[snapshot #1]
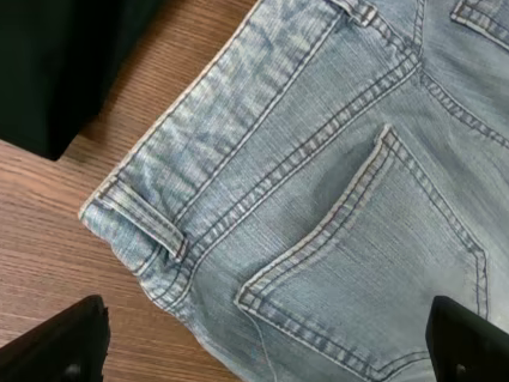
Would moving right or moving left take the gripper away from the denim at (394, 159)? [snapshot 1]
left

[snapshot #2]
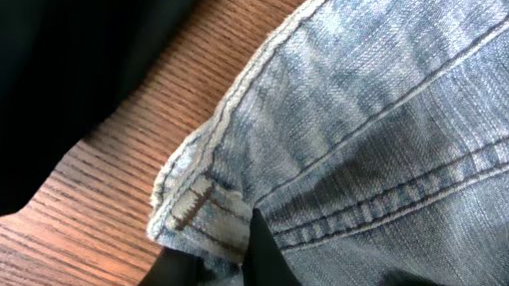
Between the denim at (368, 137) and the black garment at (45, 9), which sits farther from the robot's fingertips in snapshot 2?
the black garment

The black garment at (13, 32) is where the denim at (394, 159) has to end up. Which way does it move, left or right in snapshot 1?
left

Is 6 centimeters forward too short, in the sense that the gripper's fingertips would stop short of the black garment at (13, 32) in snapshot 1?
yes

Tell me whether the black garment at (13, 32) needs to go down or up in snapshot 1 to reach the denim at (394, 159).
down

